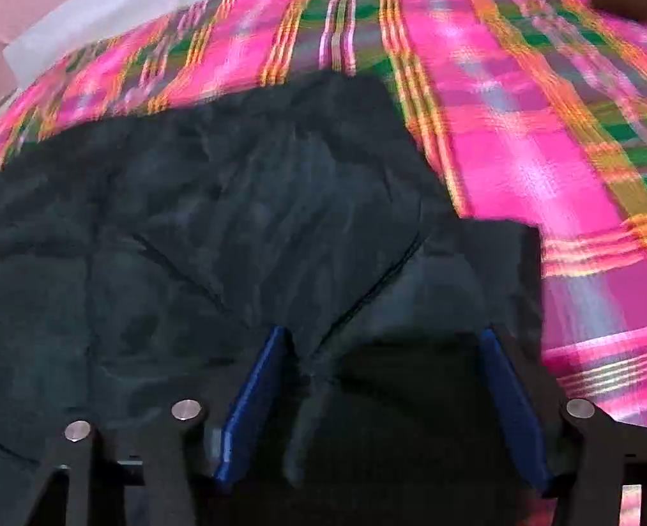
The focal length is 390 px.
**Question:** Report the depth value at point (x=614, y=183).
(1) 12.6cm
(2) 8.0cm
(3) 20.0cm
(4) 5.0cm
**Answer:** 3

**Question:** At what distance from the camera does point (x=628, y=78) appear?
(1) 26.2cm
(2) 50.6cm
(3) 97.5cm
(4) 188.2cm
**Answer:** 1

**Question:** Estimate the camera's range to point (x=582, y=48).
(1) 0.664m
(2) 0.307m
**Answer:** 2

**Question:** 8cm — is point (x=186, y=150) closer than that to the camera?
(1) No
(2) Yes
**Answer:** 1

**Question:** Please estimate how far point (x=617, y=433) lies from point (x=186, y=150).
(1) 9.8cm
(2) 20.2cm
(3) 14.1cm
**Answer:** 2

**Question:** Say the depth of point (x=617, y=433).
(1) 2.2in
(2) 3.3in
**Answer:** 1

